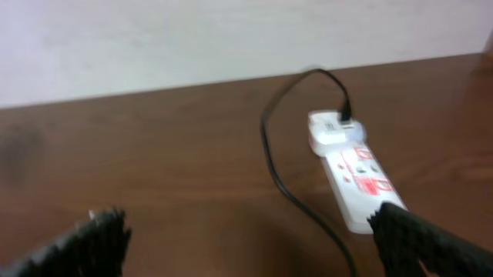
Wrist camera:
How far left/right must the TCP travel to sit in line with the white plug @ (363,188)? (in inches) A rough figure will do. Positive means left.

-5

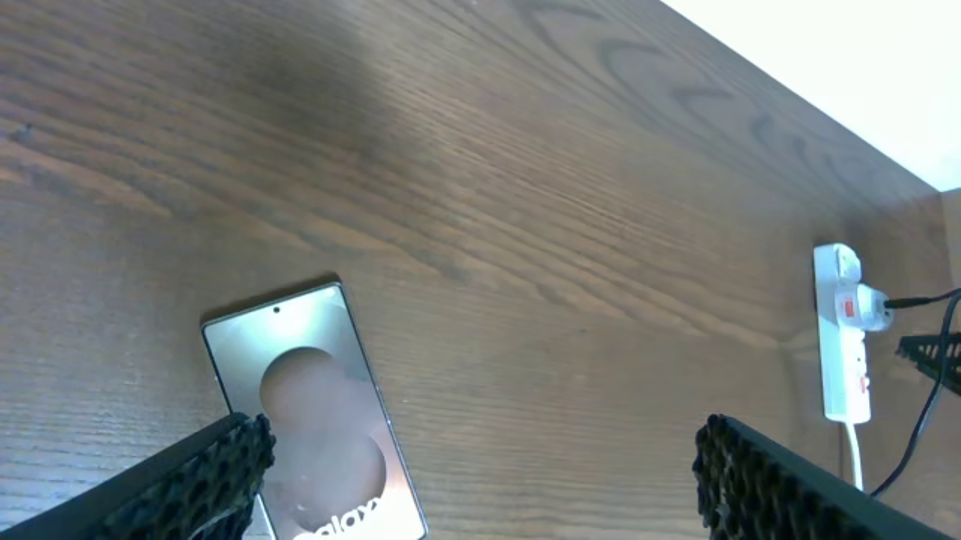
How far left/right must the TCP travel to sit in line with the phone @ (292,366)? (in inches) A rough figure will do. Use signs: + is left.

+4

